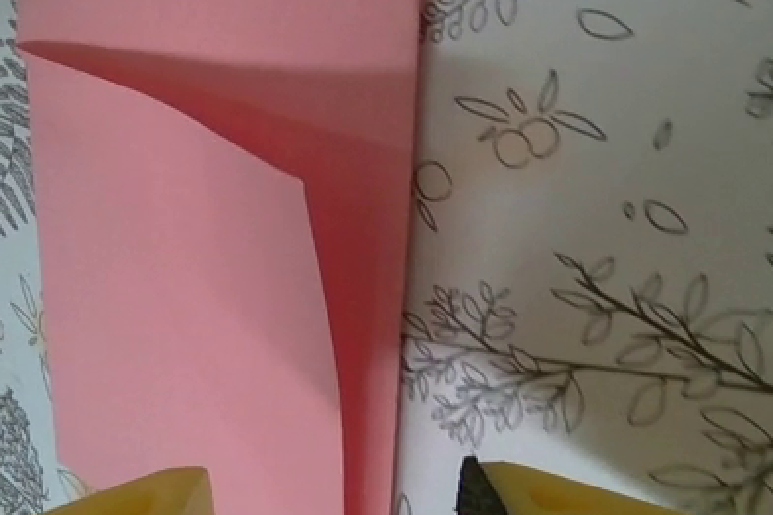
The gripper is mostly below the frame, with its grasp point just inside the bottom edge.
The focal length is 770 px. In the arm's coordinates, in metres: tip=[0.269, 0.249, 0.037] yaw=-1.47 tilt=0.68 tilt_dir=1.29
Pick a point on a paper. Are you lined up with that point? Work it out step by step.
Paper: at (209, 128)
Where the gripper would land if lowered vertically: (446, 415)
Error right in the image ≈ -0.044 m
Error up in the image ≈ 0.041 m
Image right, in the arm's axes = (cos(yaw), sin(yaw)) = (cos(-1.47), sin(-1.47)) = (0.101, -0.995)
Image up, in the arm's axes = (-sin(yaw), cos(yaw)) = (0.995, 0.101)
Move = error right × image right + error up × image up = -0.044 × (0.101, -0.995) + 0.041 × (0.995, 0.101) = (0.036, 0.048) m
New position = tip + move = (0.269, 0.249) + (0.036, 0.048) = (0.305, 0.297) m
Length of the move = √(0.036² + 0.048²) = 0.060 m
Lined up (within 0.02 m)? 0.060 ≥ 0.02, so no
